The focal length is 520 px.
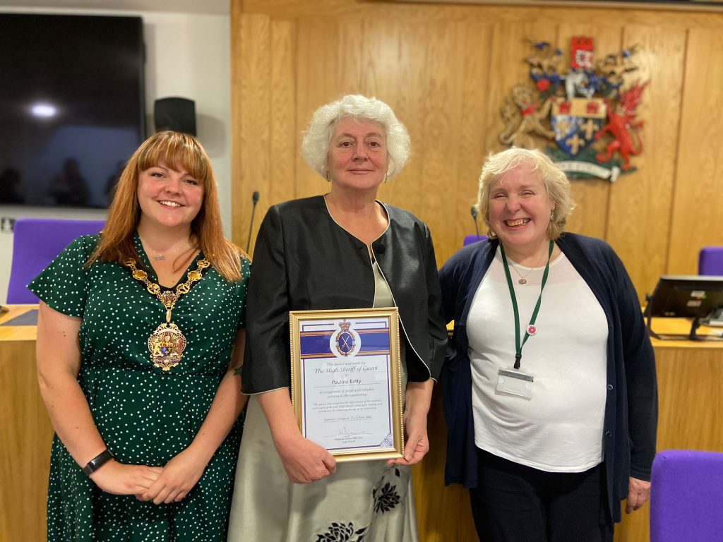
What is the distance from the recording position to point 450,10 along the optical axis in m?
3.80

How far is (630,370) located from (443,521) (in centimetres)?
80

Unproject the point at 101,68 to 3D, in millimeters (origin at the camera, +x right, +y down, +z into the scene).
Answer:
(-2002, -1562, 4004)

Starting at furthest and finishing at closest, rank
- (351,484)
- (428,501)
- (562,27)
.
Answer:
1. (562,27)
2. (428,501)
3. (351,484)

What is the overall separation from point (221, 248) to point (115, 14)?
12.0 ft

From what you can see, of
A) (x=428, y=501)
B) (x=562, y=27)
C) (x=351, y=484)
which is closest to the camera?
(x=351, y=484)

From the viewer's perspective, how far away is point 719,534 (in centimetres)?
95

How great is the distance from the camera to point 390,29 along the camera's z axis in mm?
3797

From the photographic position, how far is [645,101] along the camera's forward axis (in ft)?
13.0

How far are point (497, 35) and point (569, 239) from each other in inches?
116

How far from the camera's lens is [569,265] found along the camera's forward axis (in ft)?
4.60

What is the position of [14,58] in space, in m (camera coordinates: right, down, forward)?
(-2.65, -1.62, 3.97)

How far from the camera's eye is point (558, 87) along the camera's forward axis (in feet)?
12.8

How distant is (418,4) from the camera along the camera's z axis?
12.4 ft

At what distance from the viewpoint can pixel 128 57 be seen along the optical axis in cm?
400

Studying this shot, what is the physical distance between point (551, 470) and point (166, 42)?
163 inches

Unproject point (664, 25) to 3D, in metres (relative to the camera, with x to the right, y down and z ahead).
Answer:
(2.26, -1.83, 3.88)

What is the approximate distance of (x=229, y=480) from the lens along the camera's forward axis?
54.3 inches

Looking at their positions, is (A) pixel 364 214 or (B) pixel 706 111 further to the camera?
(B) pixel 706 111

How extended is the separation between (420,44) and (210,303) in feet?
10.4

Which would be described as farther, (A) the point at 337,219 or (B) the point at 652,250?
(B) the point at 652,250

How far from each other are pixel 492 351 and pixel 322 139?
72cm
